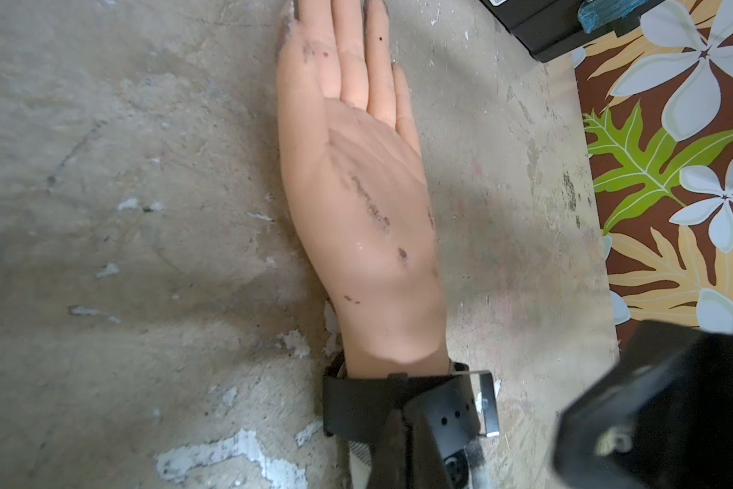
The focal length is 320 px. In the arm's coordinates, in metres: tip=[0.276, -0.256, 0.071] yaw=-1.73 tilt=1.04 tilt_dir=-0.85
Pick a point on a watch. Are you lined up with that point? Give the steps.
Watch: pixel (353, 404)
Spot straight below the gripper: (349, 415)
Offset right in the picture ≈ 0.001 m
Offset up in the picture ≈ 0.003 m
Picture right, in the arm's axes = (cos(yaw), sin(yaw)) = (cos(-1.73), sin(-1.73)) = (-0.159, -0.987)
Picture up, in the arm's axes = (-sin(yaw), cos(yaw)) = (0.987, -0.159)
Move = offset right × picture right + offset up × picture up = 0.001 × (-0.159, -0.987) + 0.003 × (0.987, -0.159) = (0.003, -0.001) m
Target = tip + move = (0.276, -0.256) + (0.003, -0.001) = (0.279, -0.257) m
Distance to move = √(0.003² + (-0.001)²) = 0.003 m
Lined up (within 0.02 m)? 0.003 < 0.02, so yes
